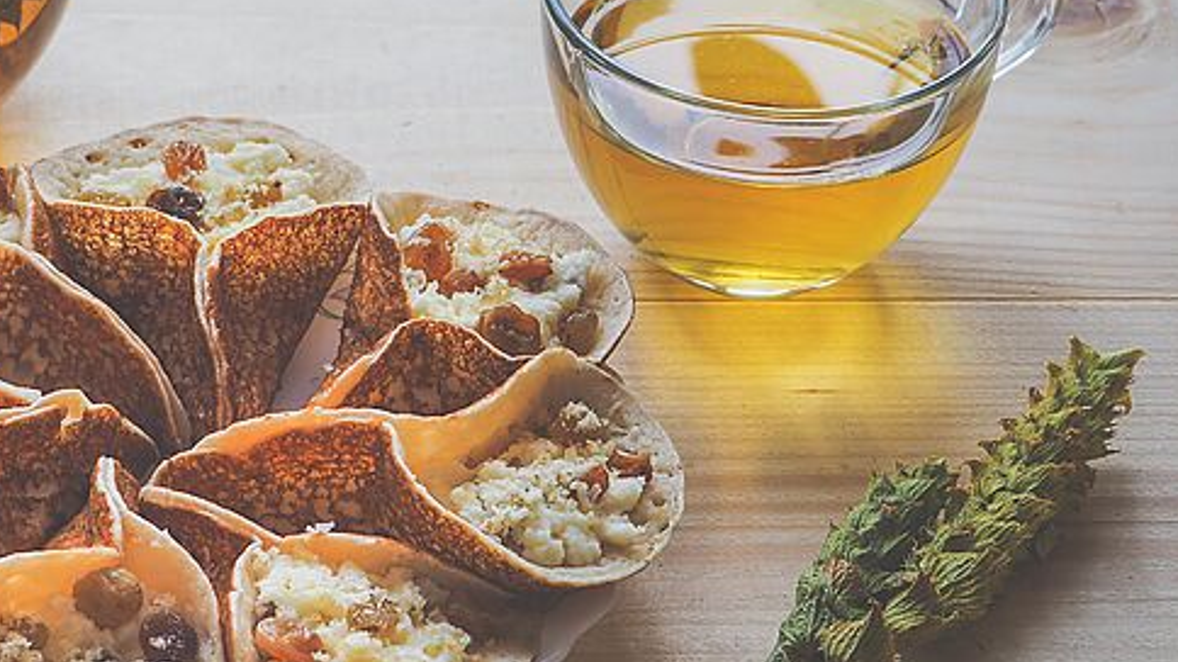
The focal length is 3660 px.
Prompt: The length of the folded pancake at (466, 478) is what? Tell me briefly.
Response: Probably 10.7 cm.

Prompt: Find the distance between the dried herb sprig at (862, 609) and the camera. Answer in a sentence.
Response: The camera is 74.2 cm from the dried herb sprig at (862, 609).

